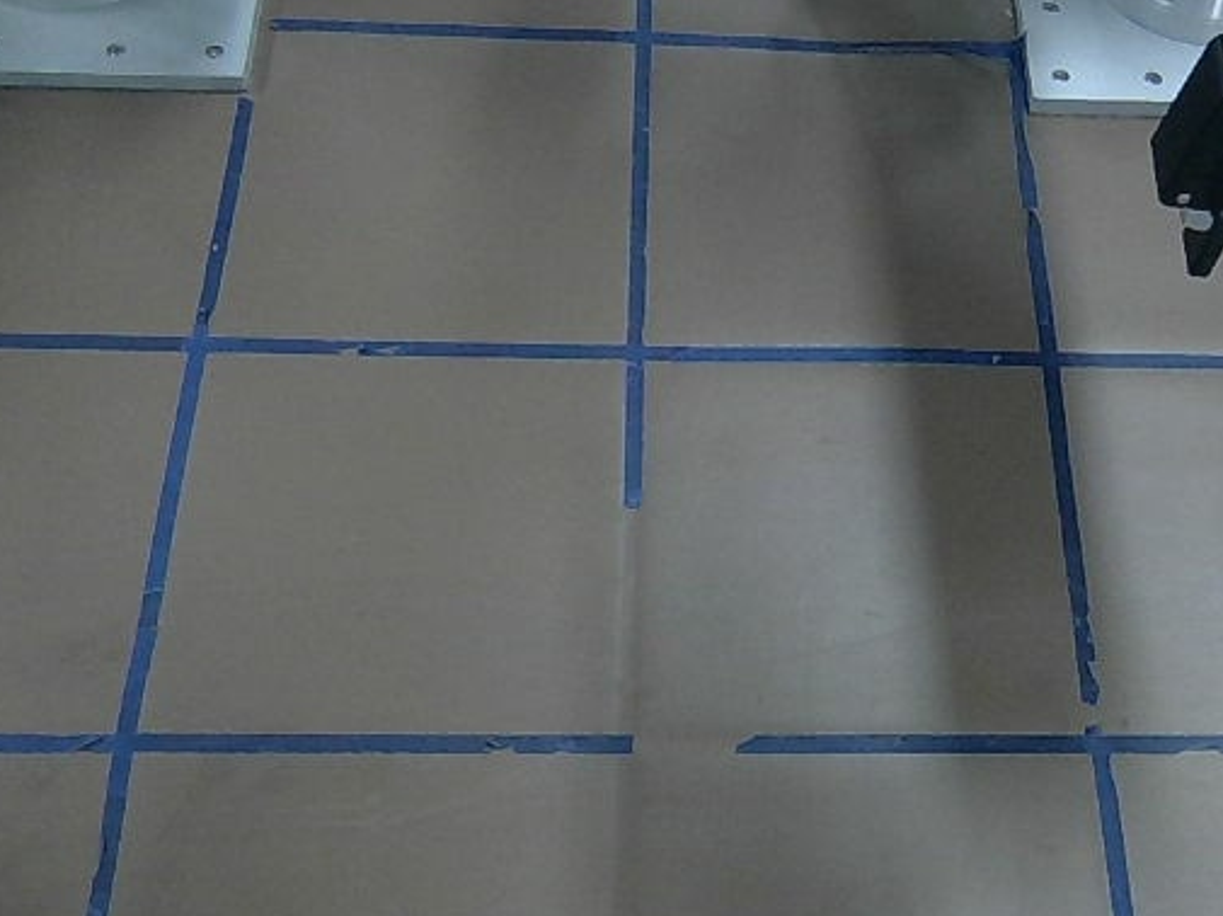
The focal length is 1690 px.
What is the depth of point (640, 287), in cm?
99.0
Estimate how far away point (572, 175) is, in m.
1.031
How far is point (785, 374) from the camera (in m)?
0.967
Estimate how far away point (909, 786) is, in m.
0.847
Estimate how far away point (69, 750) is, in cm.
83.8
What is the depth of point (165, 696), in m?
0.854
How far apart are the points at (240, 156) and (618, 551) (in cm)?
35.8
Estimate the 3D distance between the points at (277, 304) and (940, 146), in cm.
41.3
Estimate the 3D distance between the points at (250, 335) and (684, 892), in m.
0.411
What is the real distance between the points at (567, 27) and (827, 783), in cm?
53.3
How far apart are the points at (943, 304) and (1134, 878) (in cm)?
35.1
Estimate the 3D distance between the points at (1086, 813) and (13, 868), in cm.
52.1
